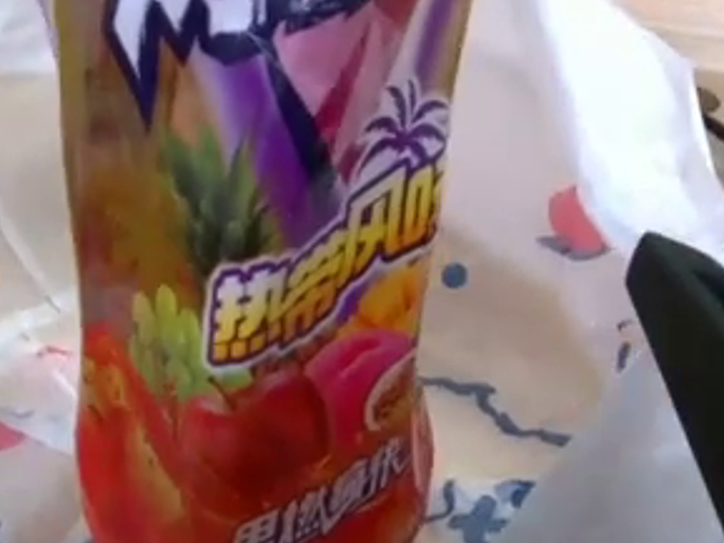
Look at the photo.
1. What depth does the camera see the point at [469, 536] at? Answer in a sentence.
From the viewpoint of this photo, the point at [469, 536] is 17.2 cm away.
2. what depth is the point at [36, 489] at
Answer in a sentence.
From where the picture was taken, the point at [36, 489] is about 17.1 cm away.
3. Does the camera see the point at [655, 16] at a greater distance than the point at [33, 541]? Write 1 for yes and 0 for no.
1
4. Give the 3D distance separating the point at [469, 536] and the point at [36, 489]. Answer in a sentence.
The straight-line distance between the point at [469, 536] and the point at [36, 489] is 9.3 cm.
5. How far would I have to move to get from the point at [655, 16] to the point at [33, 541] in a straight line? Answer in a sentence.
The distance of the point at [655, 16] from the point at [33, 541] is about 30.4 cm.
